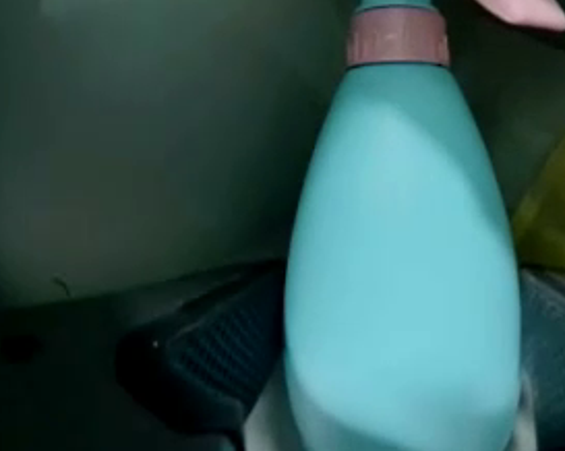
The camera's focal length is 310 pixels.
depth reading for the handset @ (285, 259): not in the image
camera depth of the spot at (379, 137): 7.1cm
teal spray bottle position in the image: (402, 290)
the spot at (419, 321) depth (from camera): 7.1cm
